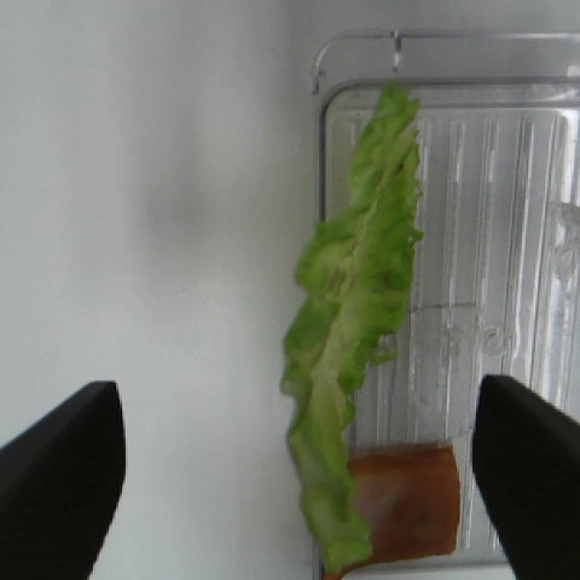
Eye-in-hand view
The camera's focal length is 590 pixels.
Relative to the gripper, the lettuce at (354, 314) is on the right.
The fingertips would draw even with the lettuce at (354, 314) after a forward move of 7.2 centimeters.
